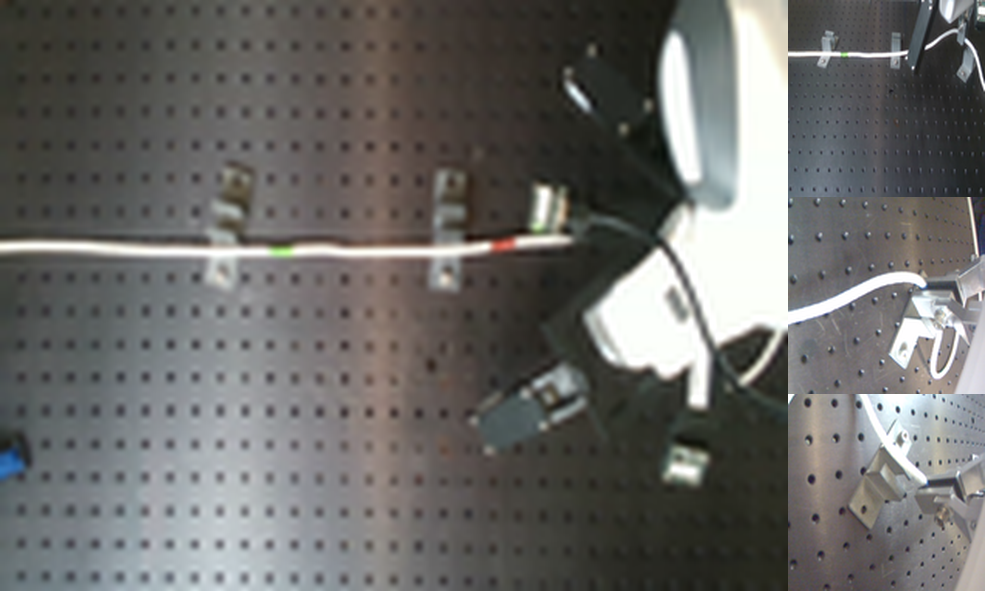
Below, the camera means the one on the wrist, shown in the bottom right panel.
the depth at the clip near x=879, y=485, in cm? Approximately 14.8 centimeters.
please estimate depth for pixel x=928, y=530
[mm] 212 millimeters, roughly.
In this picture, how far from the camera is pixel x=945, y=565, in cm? Roughly 24.3 centimeters.
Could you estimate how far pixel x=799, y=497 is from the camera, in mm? About 117 millimeters from the camera.
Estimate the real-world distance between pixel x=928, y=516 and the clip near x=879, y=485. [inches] The distance is about 3.7 inches.
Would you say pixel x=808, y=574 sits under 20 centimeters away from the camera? yes
